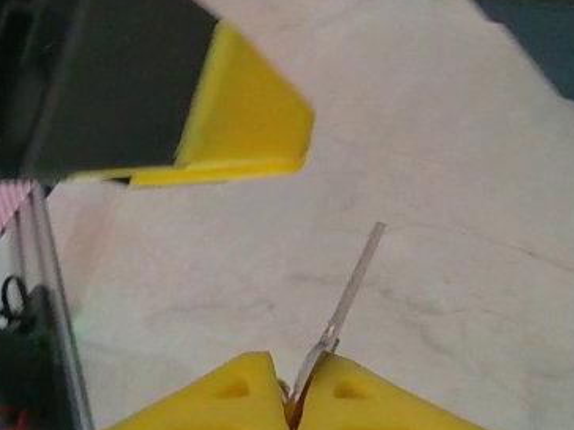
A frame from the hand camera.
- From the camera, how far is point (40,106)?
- 14 cm.
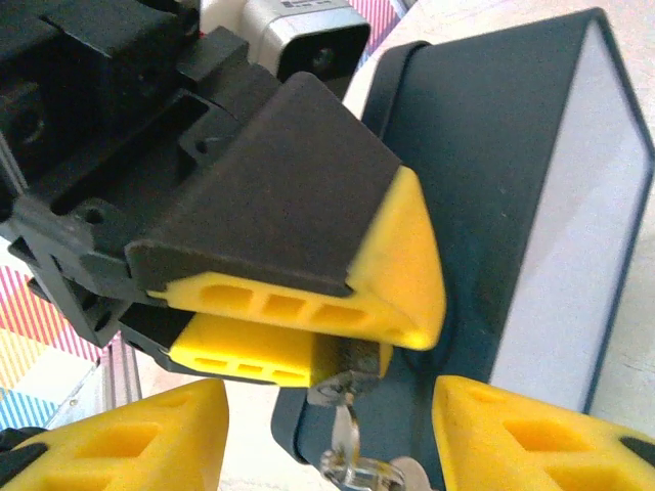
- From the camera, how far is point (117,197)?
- 7 cm.
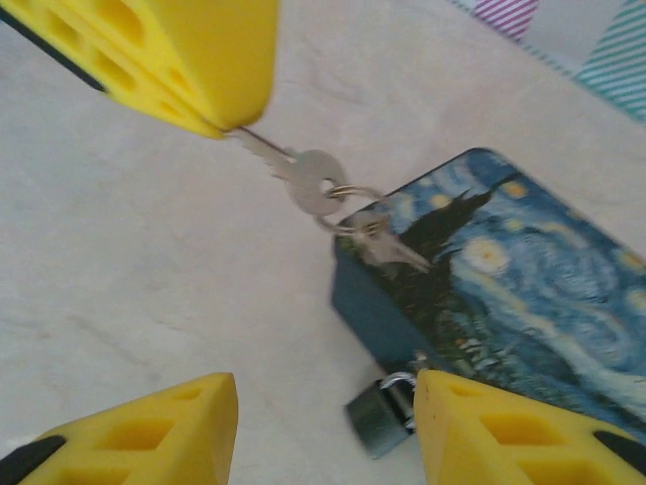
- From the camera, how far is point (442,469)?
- 7 cm.
